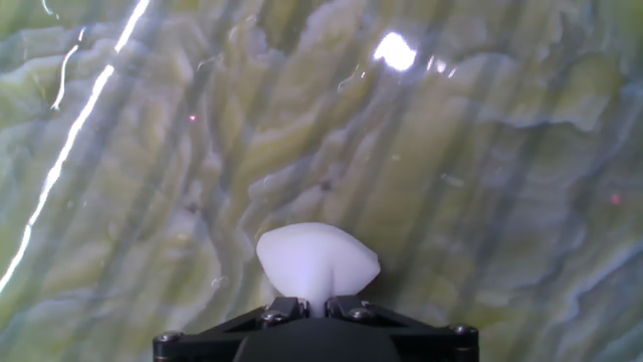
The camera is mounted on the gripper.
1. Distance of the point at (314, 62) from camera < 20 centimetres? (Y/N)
N
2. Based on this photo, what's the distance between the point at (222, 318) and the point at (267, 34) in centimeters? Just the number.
17.3
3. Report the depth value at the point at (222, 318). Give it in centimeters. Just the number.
27.1
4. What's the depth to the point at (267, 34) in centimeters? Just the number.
27.9
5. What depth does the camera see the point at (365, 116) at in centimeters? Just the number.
27.5
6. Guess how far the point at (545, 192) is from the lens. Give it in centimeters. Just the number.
26.9
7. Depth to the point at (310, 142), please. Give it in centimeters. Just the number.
27.5
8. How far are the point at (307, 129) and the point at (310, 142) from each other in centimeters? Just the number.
0.8
